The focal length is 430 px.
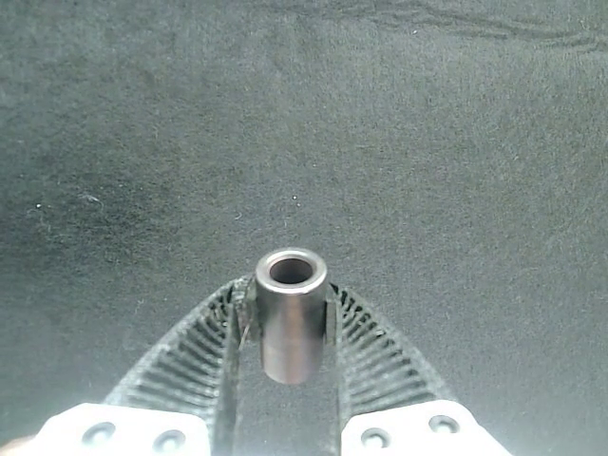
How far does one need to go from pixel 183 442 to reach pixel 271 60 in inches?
7.88

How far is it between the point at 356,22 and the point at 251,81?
75mm

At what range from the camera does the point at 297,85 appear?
0.234 meters

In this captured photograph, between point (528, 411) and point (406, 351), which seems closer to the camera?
point (406, 351)

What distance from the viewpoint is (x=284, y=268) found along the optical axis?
0.124 m

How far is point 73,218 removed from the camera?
19.3cm

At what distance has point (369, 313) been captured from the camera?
0.111 meters

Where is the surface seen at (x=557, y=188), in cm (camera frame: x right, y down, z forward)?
(16.7, -2.2, 28.2)

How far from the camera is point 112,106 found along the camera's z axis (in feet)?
0.665

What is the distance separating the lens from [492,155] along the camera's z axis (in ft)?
0.882

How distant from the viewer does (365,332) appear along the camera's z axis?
0.104 meters

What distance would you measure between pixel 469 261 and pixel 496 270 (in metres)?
0.019

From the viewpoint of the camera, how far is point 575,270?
27.9cm

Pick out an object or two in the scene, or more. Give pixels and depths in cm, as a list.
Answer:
- dark sleeve (290, 332): 11.9 cm

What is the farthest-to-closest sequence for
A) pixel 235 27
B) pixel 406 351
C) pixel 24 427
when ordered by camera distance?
pixel 235 27 → pixel 24 427 → pixel 406 351

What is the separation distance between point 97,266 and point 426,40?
22.3 centimetres

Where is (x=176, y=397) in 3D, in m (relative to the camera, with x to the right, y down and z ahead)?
(-0.024, 0.034, 0.084)

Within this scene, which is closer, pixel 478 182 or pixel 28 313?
pixel 28 313
